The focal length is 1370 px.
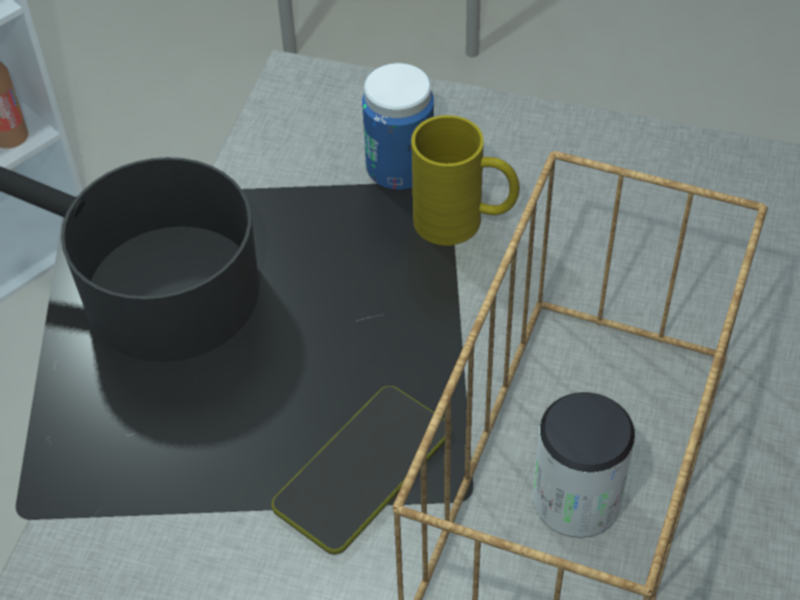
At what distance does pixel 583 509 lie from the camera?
1.087 metres

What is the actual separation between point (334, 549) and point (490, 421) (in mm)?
181

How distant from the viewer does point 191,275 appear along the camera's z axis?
1306mm

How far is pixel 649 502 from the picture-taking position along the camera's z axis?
114.6 centimetres

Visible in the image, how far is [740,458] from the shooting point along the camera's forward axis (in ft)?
3.841

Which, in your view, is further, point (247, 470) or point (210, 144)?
point (210, 144)

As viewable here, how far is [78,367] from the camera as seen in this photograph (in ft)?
4.088

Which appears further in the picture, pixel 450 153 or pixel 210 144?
pixel 210 144

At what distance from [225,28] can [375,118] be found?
1.701 m

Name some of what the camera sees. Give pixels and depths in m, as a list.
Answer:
- mug (455,185): 1.263 m
- jar (394,121): 1.299 m

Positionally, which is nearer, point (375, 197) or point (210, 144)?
point (375, 197)

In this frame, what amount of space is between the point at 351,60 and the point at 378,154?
5.088 feet

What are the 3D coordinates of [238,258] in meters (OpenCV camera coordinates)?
(-0.142, -0.036, 1.204)

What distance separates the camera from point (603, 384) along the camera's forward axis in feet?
4.010

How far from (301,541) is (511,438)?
0.204 m

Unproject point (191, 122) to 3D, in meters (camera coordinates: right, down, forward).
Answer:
(-0.417, -0.355, 2.741)

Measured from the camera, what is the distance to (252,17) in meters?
2.939

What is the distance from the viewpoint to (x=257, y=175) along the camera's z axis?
1393mm
